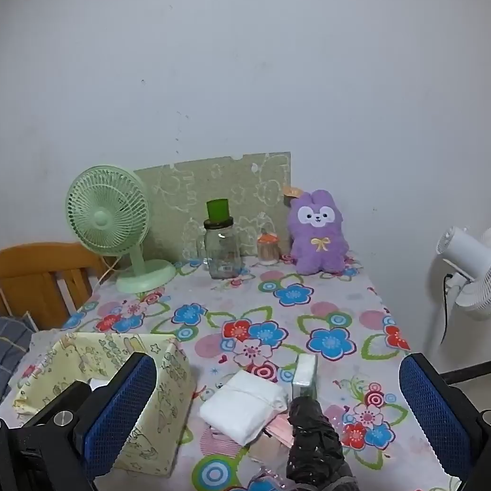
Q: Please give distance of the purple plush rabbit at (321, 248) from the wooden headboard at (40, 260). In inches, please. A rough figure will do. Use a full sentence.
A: Between the purple plush rabbit at (321, 248) and the wooden headboard at (40, 260), the distance is 38 inches.
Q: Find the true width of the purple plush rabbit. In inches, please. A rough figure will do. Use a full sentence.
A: The real width of the purple plush rabbit is roughly 5 inches.
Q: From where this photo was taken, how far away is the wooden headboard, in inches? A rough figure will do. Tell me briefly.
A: The wooden headboard is at a depth of 31 inches.
